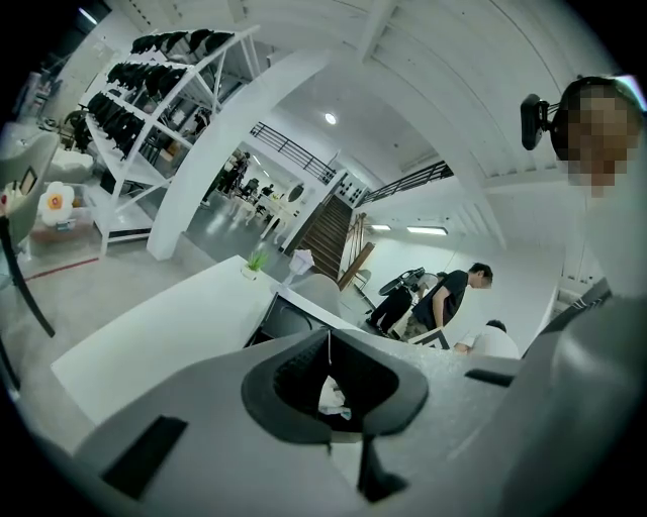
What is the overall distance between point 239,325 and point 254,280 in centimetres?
21.8

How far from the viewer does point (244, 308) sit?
1.124ft

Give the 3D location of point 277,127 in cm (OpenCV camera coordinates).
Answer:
(-208.8, -567.3, 536.9)

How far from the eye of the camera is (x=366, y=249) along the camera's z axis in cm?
321.6

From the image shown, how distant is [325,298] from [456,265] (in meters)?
2.79

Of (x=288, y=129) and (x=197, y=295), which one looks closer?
(x=197, y=295)

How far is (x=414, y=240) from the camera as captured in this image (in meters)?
3.72

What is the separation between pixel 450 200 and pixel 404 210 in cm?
147.2

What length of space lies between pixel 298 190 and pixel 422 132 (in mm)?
2730

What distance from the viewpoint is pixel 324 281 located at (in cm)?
115.5

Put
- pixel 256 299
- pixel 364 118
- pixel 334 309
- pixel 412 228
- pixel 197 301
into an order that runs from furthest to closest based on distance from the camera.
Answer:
pixel 364 118 → pixel 412 228 → pixel 334 309 → pixel 256 299 → pixel 197 301

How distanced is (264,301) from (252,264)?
0.14 metres

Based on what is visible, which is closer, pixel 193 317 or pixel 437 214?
pixel 193 317

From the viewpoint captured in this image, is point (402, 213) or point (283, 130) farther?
point (283, 130)

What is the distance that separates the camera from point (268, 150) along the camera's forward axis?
5.40m

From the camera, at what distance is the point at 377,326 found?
8.102 ft

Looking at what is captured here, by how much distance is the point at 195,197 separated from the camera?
1068 millimetres

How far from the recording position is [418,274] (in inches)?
69.04

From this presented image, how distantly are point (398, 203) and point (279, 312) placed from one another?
12.137ft

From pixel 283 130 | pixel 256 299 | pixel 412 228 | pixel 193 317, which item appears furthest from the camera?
pixel 283 130

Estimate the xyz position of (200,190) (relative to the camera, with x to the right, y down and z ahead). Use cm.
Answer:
(-110.1, -58.9, 107.0)

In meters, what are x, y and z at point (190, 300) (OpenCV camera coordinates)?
(-0.271, 0.089, 0.243)

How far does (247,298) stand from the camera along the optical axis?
38.2 cm
